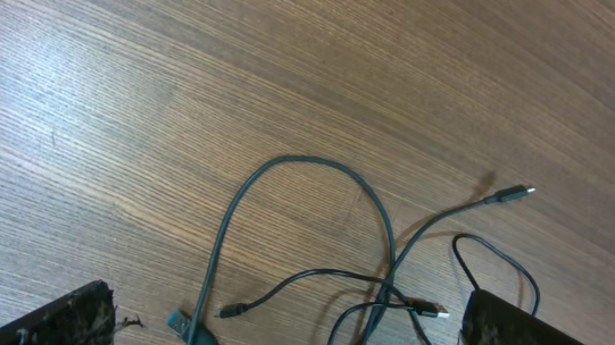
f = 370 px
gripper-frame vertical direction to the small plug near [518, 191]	down
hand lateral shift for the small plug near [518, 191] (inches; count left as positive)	-8.2
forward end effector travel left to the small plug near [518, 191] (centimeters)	22.8
